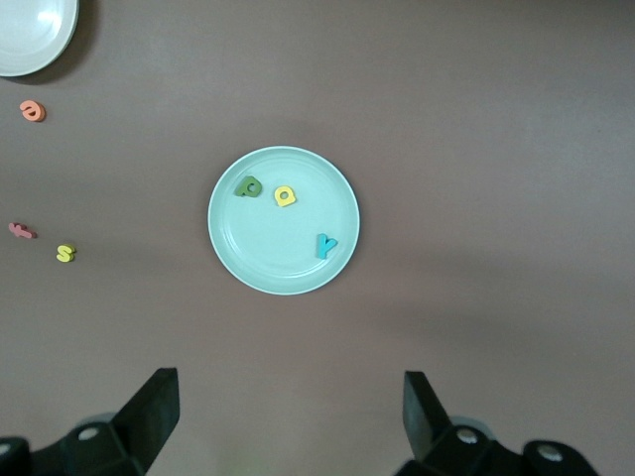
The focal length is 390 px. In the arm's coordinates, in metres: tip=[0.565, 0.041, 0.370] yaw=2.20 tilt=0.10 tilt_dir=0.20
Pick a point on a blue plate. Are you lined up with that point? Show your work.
Blue plate: pixel (265, 242)
Going straight down, the gripper lands at: (320, 228)
Error right in the picture ≈ -0.076 m
Error up in the picture ≈ -0.020 m
Picture right, in the arm's axes = (cos(yaw), sin(yaw)) = (cos(2.20), sin(2.20)) = (-0.589, 0.808)
Picture up, in the arm's axes = (-sin(yaw), cos(yaw)) = (-0.808, -0.589)
Move = error right × picture right + error up × picture up = -0.076 × (-0.589, 0.808) + (-0.020) × (-0.808, -0.589) = (0.061, -0.050) m
New position = tip + move = (0.565, 0.041) + (0.061, -0.050) = (0.626, -0.009) m
Length of the move = √(0.061² + (-0.050)²) = 0.079 m
Lined up (within 0.02 m)? 0.079 ≥ 0.02, so no
